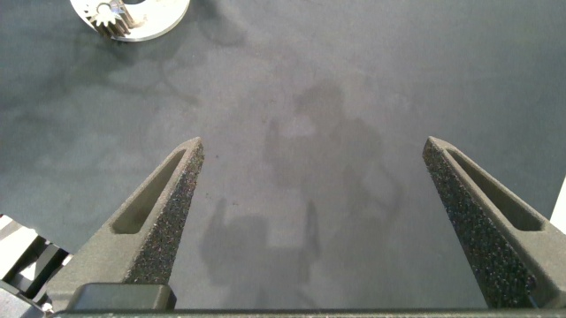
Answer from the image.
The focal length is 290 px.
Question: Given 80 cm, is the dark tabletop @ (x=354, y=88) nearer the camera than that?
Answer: Yep.

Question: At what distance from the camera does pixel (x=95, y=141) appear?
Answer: 31.9 cm.

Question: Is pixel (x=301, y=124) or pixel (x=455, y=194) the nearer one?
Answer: Pixel (x=455, y=194).

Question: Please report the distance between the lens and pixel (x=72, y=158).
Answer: 31.3 cm.

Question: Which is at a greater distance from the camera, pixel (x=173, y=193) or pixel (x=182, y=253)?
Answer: Pixel (x=182, y=253).

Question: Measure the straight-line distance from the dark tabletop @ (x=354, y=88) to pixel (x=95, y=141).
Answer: 31.5 cm.

